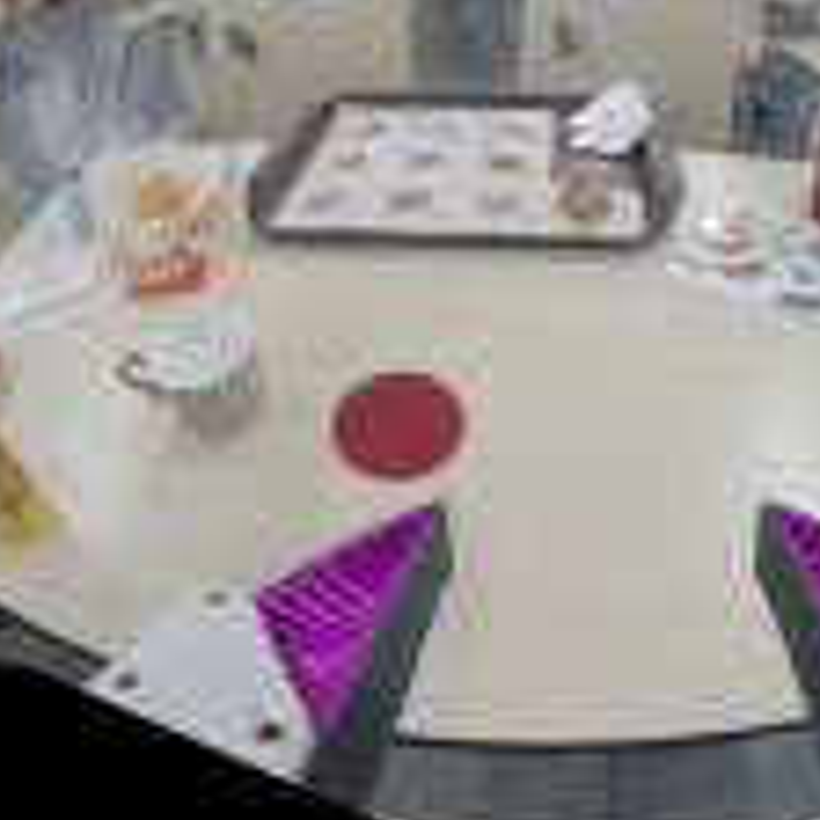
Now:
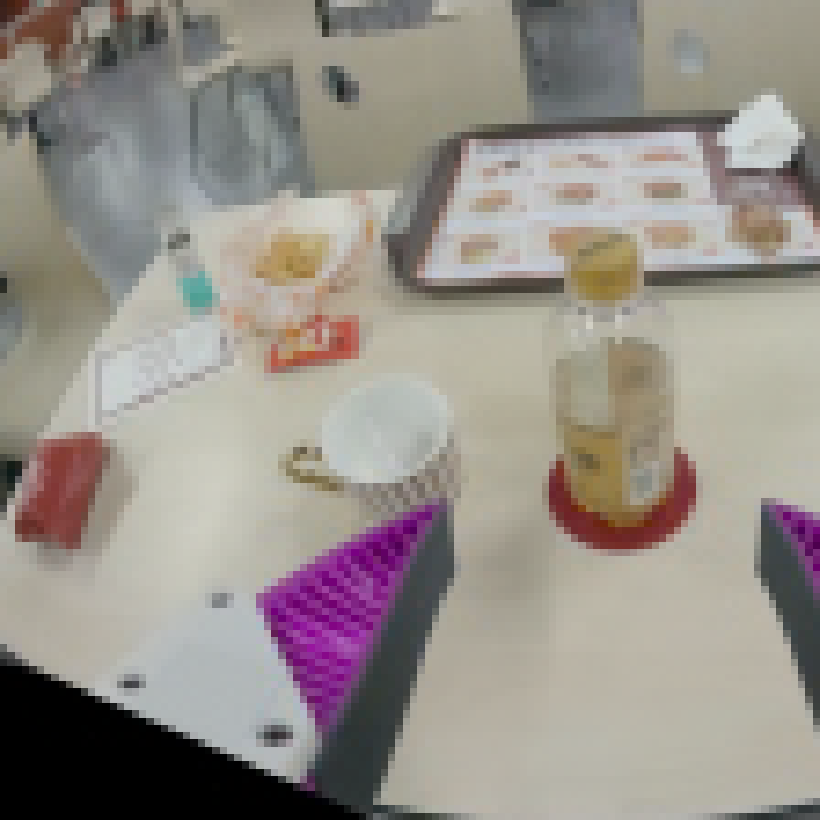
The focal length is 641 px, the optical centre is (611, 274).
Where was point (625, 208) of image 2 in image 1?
[465, 176]
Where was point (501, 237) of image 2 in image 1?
[347, 193]
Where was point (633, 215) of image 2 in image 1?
[469, 183]
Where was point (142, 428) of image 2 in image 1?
[23, 338]
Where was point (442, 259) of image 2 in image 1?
[292, 209]
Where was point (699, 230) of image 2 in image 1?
[526, 201]
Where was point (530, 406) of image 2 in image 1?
[336, 344]
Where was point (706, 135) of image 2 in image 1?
[560, 116]
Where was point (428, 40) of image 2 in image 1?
[329, 5]
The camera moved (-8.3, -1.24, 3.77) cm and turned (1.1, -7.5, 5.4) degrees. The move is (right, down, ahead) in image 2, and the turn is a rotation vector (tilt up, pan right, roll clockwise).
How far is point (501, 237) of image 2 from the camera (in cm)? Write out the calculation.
Match in image 1: (347, 193)
Lens distortion: too large to triangulate
Depth by eye ≈ 57.8 cm
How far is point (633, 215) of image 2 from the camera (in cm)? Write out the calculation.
Match in image 1: (469, 183)
Lens distortion: small
With the camera's turn undone = (469, 183) rotated by (-1.1, 7.5, -5.4) degrees = (548, 207)
Parallax in x = 548 - 633 = -85 px
Pixels from centre = 548 - 611 = -63 px
Depth = (focal length * move right - pixels from centre * move ahead) / parallax = (641 * (-8.3) - (-63) * 3.77) / (-85) = (-5320.3 - (-237.51)) / (-85) = -5082.79 / (-85) = 59.8 cm
